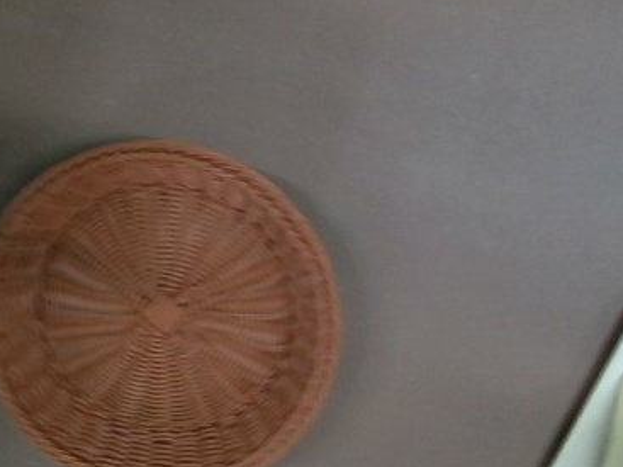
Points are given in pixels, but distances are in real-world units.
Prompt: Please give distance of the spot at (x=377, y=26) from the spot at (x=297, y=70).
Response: 7.3 cm

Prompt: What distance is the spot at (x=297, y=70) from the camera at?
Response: 54.0 cm

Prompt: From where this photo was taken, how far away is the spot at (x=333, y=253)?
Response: 56.4 cm

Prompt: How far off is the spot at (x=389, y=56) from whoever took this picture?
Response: 54.1 cm

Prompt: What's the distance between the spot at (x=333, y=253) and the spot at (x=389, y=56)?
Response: 16.9 cm

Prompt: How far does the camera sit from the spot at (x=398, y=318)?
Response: 57.5 cm

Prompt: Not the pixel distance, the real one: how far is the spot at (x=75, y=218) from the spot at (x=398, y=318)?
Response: 28.6 cm

